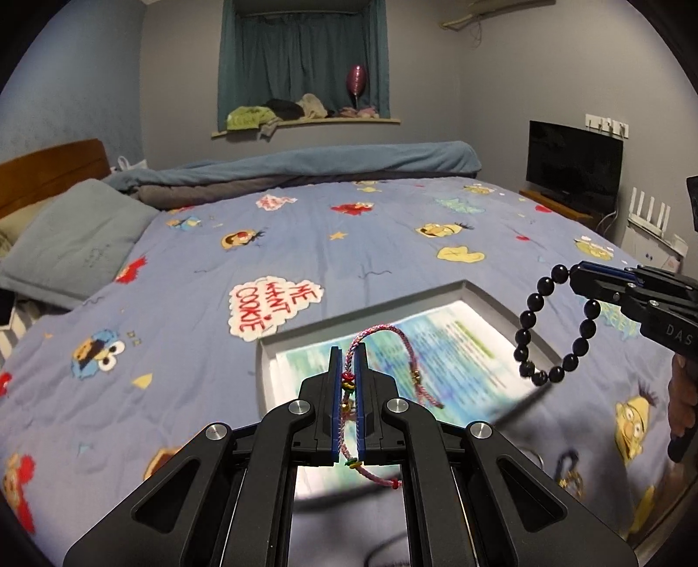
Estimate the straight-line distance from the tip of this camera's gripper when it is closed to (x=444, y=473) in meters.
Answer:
0.09

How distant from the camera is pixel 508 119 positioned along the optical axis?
1489 mm

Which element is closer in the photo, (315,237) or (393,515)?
(393,515)

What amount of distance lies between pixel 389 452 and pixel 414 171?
1.25 meters

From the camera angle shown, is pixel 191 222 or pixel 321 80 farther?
pixel 321 80

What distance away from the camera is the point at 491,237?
571 millimetres

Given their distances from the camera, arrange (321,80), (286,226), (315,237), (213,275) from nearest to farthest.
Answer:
(213,275)
(315,237)
(286,226)
(321,80)

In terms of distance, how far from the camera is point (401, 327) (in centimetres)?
34.1

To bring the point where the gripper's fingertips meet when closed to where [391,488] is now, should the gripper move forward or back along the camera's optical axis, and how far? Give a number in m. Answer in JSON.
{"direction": "forward", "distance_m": 0.041}

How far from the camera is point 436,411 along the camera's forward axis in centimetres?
23.3

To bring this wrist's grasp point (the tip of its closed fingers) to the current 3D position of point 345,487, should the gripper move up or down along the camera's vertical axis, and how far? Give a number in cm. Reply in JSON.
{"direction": "down", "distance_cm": 12.7}

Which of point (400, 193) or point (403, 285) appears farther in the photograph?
point (400, 193)

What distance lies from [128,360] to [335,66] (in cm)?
303.3

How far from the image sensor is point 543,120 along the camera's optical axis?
1.16 m

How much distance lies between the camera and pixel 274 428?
65 mm

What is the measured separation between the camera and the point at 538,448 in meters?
0.17

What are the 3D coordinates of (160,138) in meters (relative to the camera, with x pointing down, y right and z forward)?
(-1.236, -1.558, 1.556)

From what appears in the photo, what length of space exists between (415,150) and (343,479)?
1310mm

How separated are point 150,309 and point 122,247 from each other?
15.63 inches

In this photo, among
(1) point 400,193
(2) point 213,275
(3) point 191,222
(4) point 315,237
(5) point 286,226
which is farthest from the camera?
(1) point 400,193

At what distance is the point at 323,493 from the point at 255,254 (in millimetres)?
484

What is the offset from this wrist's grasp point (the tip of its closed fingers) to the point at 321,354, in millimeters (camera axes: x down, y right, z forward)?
(43, -32, 181)

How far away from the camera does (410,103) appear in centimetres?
196.7

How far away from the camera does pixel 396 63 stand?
172.4 cm

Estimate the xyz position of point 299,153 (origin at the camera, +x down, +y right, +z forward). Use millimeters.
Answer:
(-590, -216, 1061)

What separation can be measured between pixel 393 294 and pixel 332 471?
0.896 feet

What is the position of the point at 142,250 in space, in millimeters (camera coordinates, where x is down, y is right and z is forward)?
(-104, -564, 571)
